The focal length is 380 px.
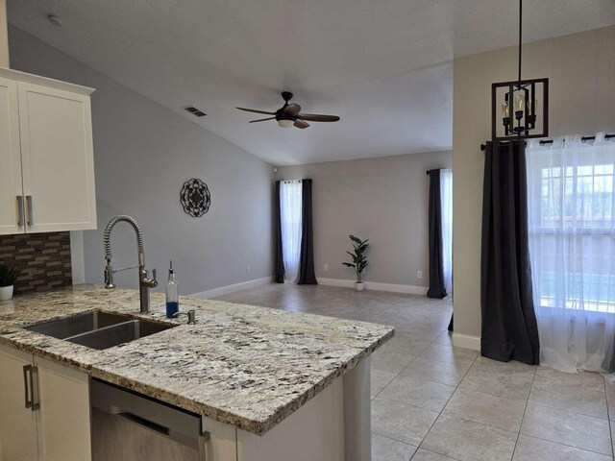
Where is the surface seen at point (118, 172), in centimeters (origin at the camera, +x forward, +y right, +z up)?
(502, -248, 76)

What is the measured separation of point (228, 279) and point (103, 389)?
220 inches

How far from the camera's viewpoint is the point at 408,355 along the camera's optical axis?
373cm

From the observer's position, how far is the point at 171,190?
18.9 ft

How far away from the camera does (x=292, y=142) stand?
21.4 ft

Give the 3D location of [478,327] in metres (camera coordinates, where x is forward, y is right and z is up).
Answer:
(3.77, 1.68, -0.95)

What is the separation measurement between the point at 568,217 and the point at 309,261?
497 cm

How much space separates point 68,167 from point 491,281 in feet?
11.7

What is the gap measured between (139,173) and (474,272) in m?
4.42

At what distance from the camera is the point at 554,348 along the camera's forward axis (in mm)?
3400

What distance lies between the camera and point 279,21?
3352 millimetres

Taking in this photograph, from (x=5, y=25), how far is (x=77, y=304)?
188 centimetres

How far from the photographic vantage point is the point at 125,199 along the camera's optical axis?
5113 millimetres

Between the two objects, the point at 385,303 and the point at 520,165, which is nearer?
the point at 520,165

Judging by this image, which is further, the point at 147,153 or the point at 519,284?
the point at 147,153

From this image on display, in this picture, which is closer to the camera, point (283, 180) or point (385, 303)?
point (385, 303)

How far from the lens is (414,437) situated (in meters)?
2.36

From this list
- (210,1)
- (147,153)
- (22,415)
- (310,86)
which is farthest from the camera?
(147,153)

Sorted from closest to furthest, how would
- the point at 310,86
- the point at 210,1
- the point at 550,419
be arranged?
the point at 550,419 → the point at 210,1 → the point at 310,86

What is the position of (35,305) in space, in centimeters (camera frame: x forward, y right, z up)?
(227, -162, -45)

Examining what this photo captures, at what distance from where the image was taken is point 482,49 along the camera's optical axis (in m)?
3.54

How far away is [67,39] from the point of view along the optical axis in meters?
4.10

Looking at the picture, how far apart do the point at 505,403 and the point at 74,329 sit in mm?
2865
